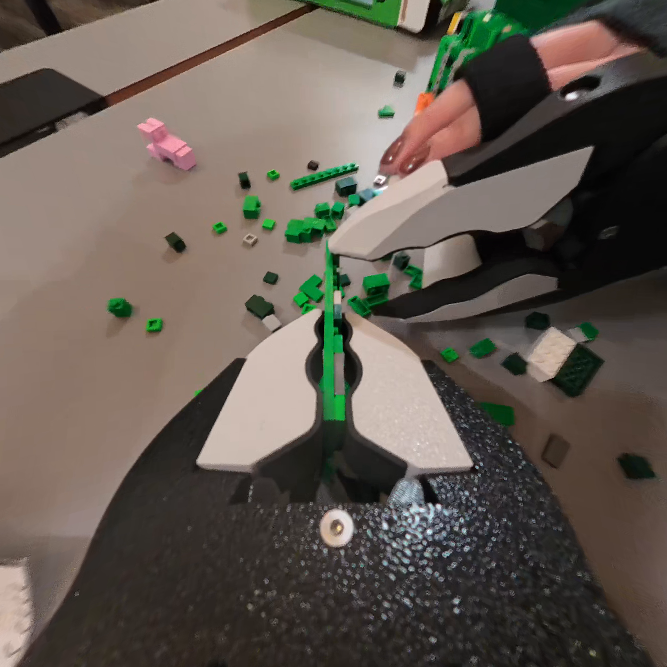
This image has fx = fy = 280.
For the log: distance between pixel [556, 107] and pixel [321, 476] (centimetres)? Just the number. 16.5
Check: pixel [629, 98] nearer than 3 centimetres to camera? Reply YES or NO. NO
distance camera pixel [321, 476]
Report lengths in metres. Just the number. 0.142
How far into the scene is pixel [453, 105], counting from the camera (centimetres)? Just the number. 10.3
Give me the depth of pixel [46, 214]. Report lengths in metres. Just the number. 0.212
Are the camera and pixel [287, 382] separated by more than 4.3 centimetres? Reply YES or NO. YES
